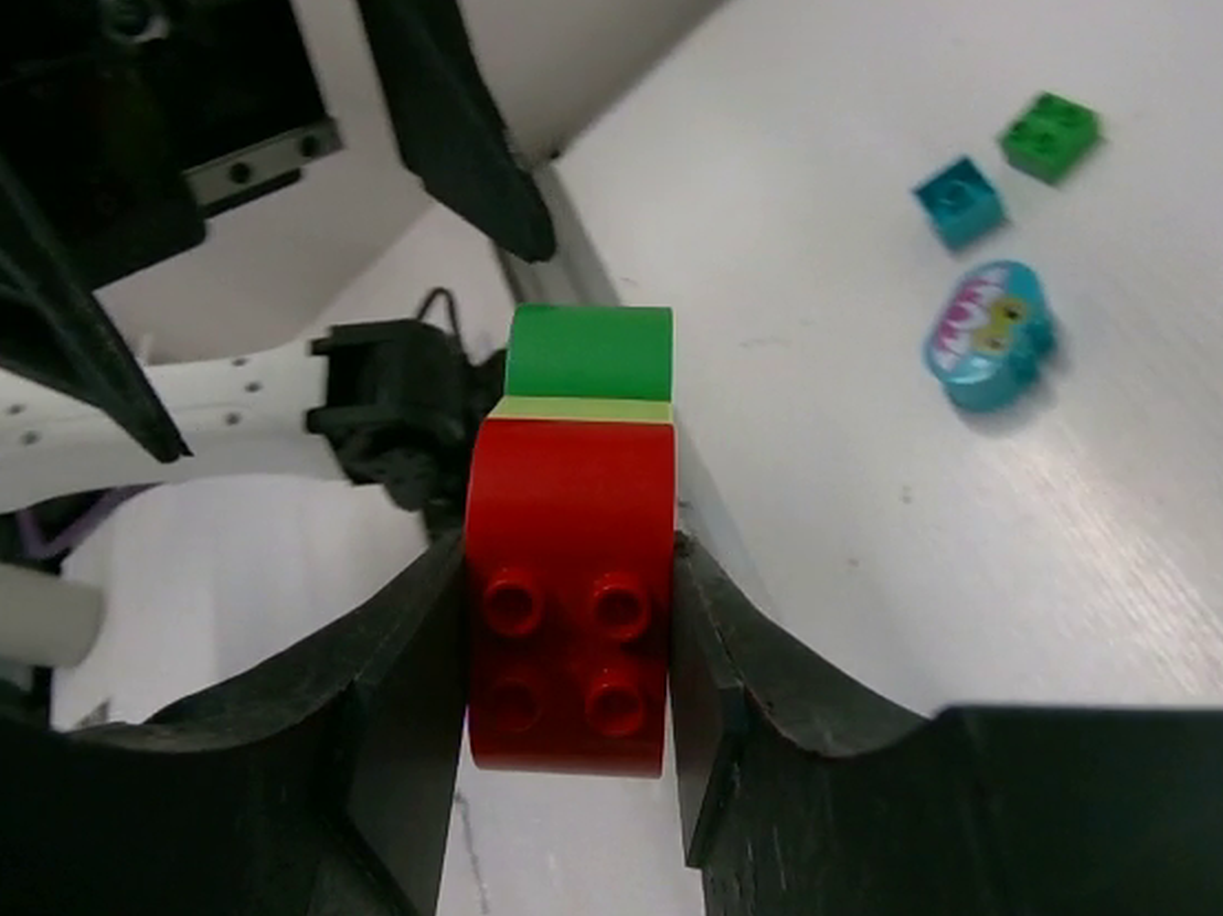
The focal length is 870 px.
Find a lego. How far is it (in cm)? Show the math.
Position in the image: (961, 204)
Opposite edges: (941, 172), (980, 234)
Size in the image = √((980 − 941)² + (234 − 172)²) = 73 px
Physical size ≈ 3.7 cm
Distance = focal length × physical size ÷ size in the image = 870 × 3.7 ÷ 73 = 44.1 cm
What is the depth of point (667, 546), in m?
0.129
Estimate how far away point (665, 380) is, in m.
0.164
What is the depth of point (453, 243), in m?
0.694
